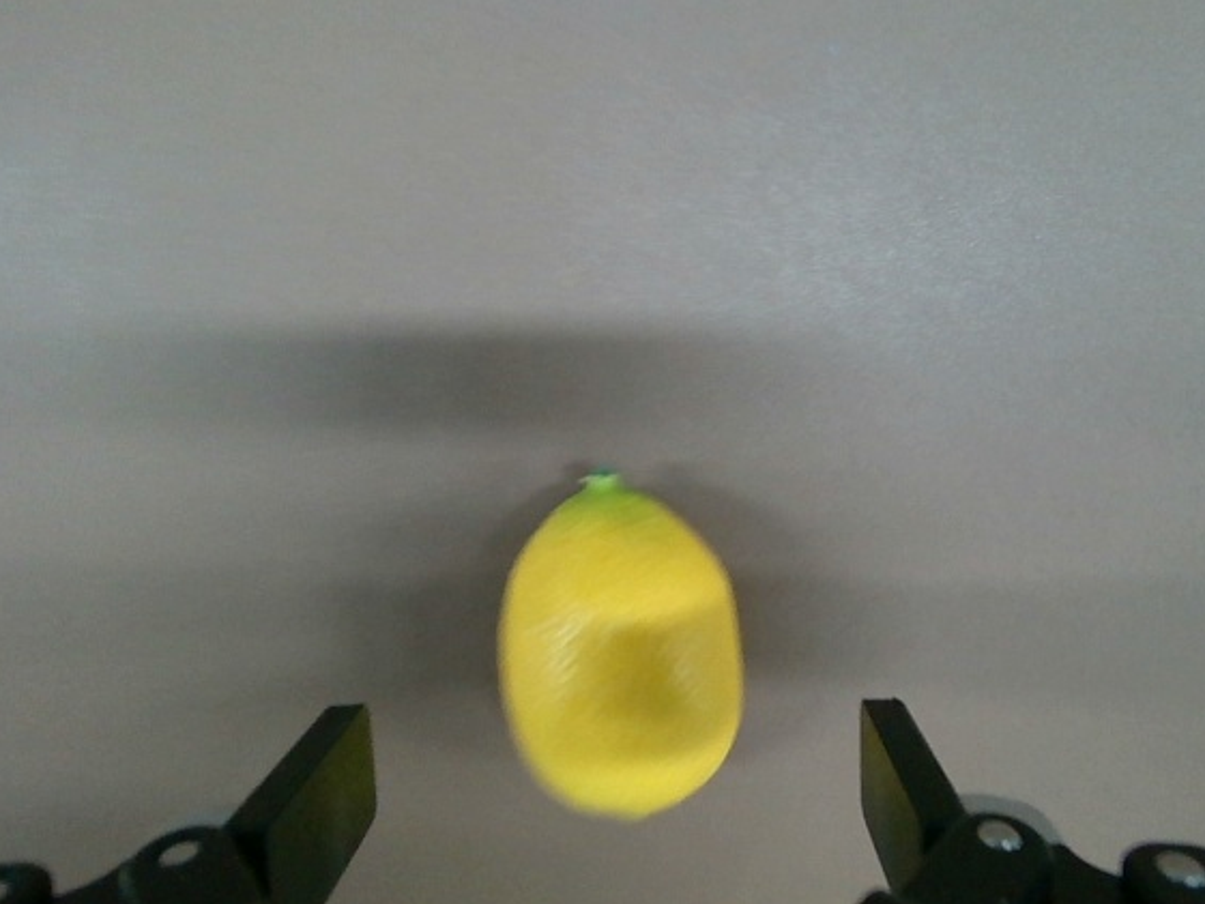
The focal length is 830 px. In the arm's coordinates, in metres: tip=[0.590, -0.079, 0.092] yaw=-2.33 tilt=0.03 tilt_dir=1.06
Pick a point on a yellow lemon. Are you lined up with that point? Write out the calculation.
Yellow lemon: at (619, 649)
Spot straight below the gripper: (633, 627)
Error right in the image ≈ -0.004 m
Error up in the image ≈ -0.005 m
Image right, in the arm's axes = (cos(yaw), sin(yaw)) = (cos(-2.33), sin(-2.33)) = (-0.688, -0.725)
Image up, in the arm's axes = (-sin(yaw), cos(yaw)) = (0.725, -0.688)
Move = error right × image right + error up × image up = -0.004 × (-0.688, -0.725) + (-0.005) × (0.725, -0.688) = (-0.001, 0.006) m
Target = tip + move = (0.590, -0.079) + (-0.001, 0.006) = (0.589, -0.073) m
Distance to move = √((-0.001)² + 0.006²) = 0.006 m
Lined up (within 0.02 m)? 0.006 < 0.02, so yes
